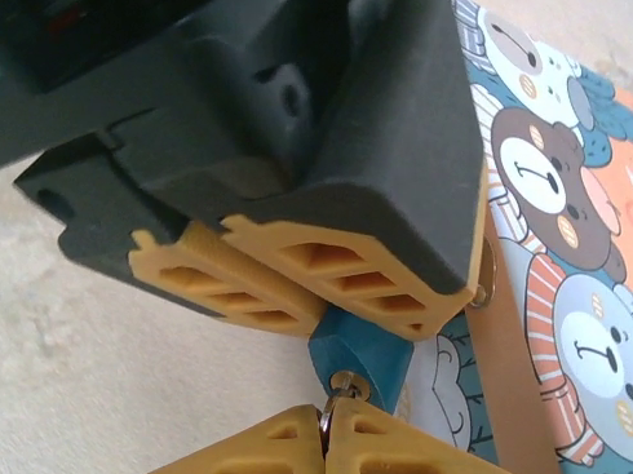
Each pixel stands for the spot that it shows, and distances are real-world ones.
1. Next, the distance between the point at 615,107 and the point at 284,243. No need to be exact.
181 millimetres.
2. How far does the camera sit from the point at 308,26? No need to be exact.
61 millimetres.
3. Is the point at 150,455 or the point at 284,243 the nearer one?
The point at 284,243.
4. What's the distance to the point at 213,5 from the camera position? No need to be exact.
44 millimetres.
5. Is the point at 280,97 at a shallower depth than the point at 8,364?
Yes.
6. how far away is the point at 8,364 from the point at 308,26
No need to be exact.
152 millimetres.
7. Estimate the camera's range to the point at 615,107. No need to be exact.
193 millimetres.
